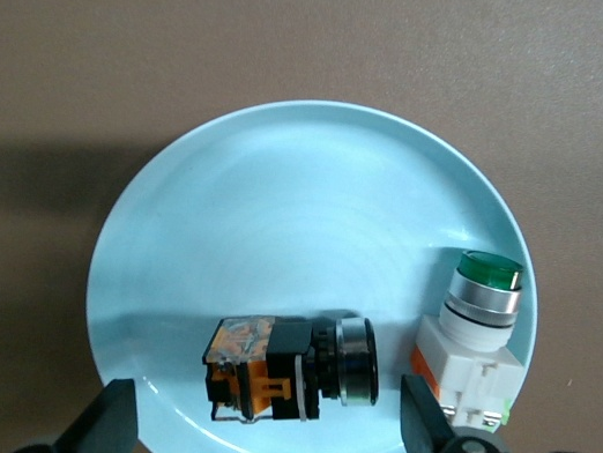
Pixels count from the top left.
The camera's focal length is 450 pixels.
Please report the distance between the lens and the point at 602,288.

Approximately 0.196 meters

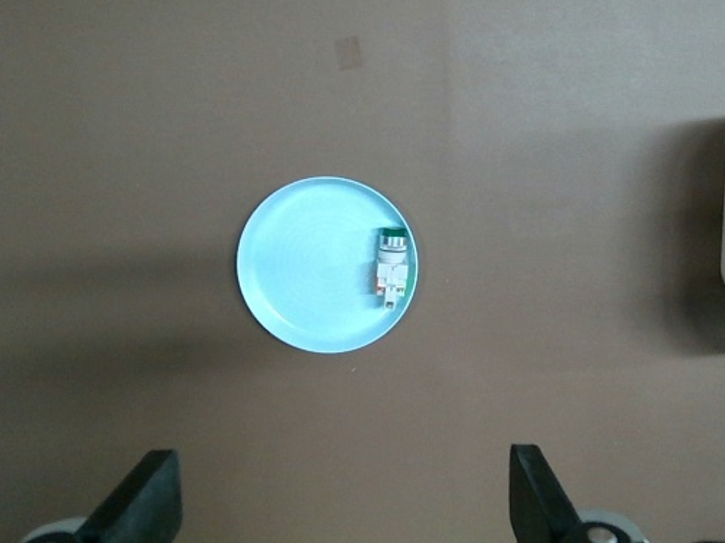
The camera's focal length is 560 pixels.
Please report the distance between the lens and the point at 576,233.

Approximately 0.578 meters

